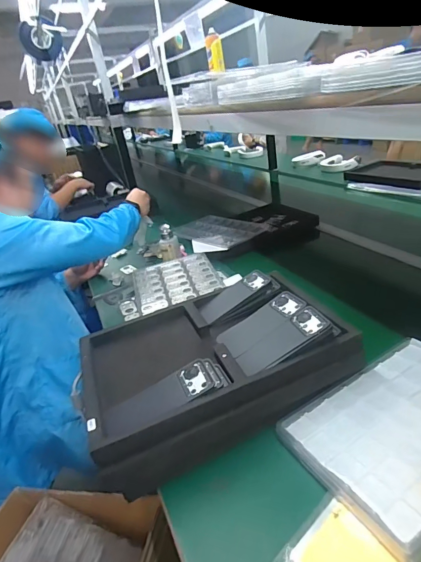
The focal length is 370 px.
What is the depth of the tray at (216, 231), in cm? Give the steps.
Edges: (174, 231), (269, 227)
Real span ≈ 34.6 cm
Apparent span = √((269 − 174)² + (231 − 227)²) = 95 px
Depth = focal length × real span / apparent span = 370 × 34.6 / 95 = 134.8 cm
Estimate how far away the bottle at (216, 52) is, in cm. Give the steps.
Edges: (210, 27), (218, 72)
Real span ≈ 19.2 cm
Apparent span = √((218 − 210)² + (72 − 27)²) = 46 px
Depth = focal length × real span / apparent span = 370 × 19.2 / 46 = 154.4 cm
